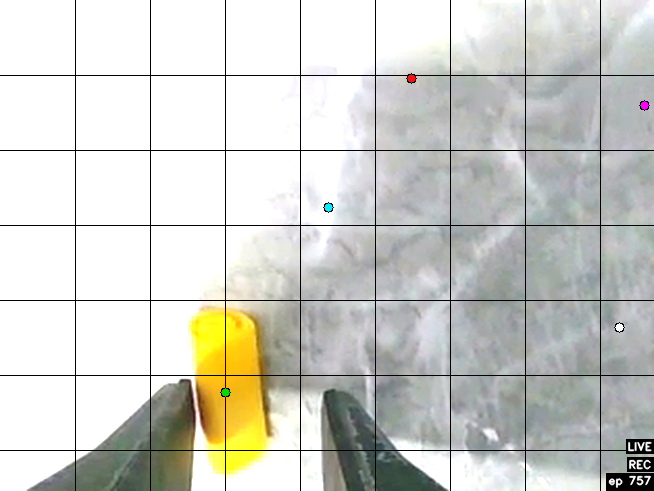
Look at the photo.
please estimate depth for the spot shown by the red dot 11.8 cm.
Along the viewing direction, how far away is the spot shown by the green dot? 14.7 cm.
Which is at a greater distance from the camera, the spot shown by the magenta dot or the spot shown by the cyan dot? The spot shown by the cyan dot.
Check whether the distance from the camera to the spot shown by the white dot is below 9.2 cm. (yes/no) No.
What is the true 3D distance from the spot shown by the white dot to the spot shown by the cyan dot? 4.9 cm.
